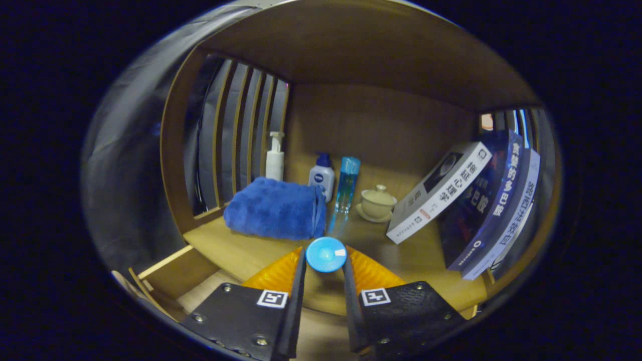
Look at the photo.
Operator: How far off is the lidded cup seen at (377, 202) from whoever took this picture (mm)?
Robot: Maybe 309 mm.
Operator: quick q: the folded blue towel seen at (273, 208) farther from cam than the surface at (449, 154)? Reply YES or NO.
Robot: NO
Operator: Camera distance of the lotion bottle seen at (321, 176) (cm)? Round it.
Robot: Approximately 38 cm.
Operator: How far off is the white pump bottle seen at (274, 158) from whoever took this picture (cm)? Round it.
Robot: Maybe 37 cm.
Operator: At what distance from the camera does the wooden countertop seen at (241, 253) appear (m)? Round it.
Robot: Roughly 0.20 m from the viewpoint.
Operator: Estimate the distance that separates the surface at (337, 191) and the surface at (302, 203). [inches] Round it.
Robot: I get 5 in.
